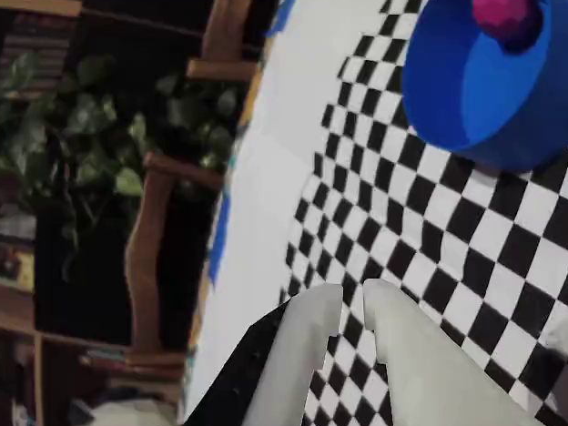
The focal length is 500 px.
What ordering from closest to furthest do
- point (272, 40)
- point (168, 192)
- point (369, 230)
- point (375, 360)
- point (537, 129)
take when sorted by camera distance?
point (537, 129) → point (375, 360) → point (369, 230) → point (272, 40) → point (168, 192)

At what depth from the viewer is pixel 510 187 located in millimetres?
210

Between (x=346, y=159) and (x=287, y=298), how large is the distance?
13.4 centimetres

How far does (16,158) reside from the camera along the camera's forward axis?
0.91 m

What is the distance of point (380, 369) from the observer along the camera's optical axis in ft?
0.93

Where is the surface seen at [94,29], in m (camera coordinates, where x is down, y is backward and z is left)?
(-0.401, -0.952, 0.428)

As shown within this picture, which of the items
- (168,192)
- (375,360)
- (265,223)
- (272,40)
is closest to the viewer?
(375,360)

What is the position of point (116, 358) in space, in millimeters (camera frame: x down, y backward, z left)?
(403, -1260, 475)

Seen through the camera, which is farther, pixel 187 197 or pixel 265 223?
pixel 187 197

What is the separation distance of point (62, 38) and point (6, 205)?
19.99 inches

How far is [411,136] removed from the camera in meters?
0.28

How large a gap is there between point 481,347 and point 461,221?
0.07m

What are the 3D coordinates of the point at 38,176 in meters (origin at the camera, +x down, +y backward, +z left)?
(-0.077, -0.936, 0.530)

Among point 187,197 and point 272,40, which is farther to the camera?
point 187,197

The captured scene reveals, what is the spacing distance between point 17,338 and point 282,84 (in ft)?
4.26

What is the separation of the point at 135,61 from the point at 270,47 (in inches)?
20.60

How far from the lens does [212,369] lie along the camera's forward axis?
1.928ft

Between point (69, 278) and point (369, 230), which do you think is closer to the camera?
point (369, 230)

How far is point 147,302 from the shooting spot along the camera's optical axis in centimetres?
83.3

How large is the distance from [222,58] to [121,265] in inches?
24.49

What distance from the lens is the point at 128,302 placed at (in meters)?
1.15

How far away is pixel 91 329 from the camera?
1159 millimetres

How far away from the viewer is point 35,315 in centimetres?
110.5
